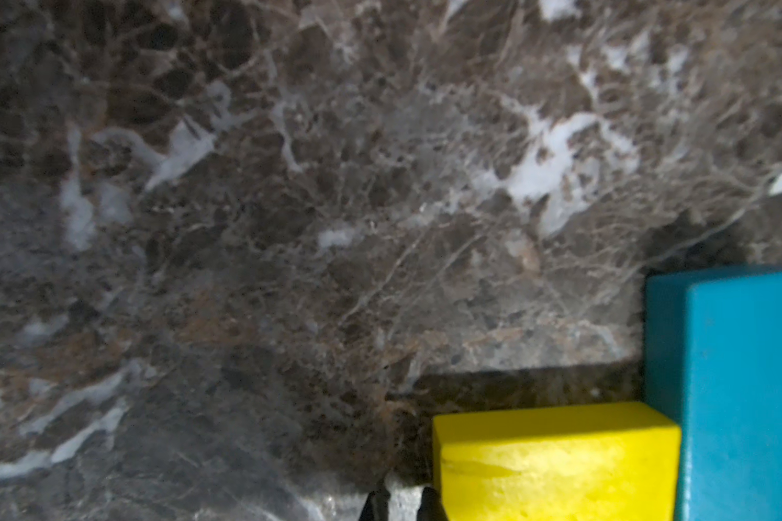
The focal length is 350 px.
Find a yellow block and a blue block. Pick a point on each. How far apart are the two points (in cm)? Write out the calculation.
Yellow block: at (554, 476), depth ≈ 8.7 cm
Blue block: at (725, 317), depth ≈ 8.2 cm
Gap across the image ≈ 5.3 cm
Depth gap = 8.7 - 8.2 = 0.5 cm
Distance = √(gap across the image² + depth gap²) = √(5.3² + 0.5²) = 5.3 cm
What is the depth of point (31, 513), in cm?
10.0
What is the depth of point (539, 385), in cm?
9.9
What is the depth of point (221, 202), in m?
0.087
